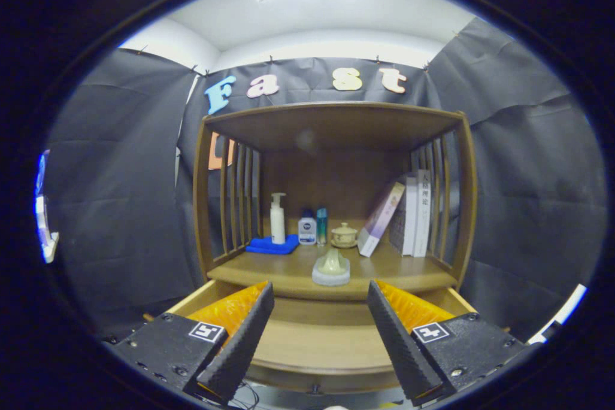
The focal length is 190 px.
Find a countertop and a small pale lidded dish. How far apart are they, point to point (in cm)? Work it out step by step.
Countertop: at (293, 269), depth ≈ 41.9 cm
Small pale lidded dish: at (331, 267), depth ≈ 34.3 cm
Offset in the image plane ≈ 8.9 cm
Depth offset = 41.9 - 34.3 = 7.6 cm
Total distance = sqrt(offset in the image plane^2 + depth offset^2) = sqrt(8.9^2 + 7.6^2) = 11.7 cm
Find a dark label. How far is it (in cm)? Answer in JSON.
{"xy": [307, 230], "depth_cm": 62.5}
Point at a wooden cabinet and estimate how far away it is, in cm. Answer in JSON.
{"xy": [333, 118], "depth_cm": 36.0}
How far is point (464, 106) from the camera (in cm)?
68.7
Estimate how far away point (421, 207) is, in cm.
45.8
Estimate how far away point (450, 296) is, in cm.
27.4
